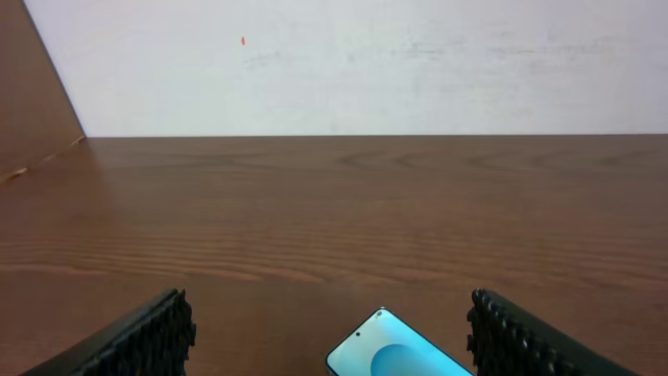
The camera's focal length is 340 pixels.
Along the approach axis only, how far from the fingertips to the phone at (x=401, y=353), in cm?
about 9.9 cm
up or down in the picture so the gripper points at the phone at (x=401, y=353)
down
Determine the left-right offset of the phone at (x=401, y=353) from the fingertips. (in cm)
right 4.8 cm
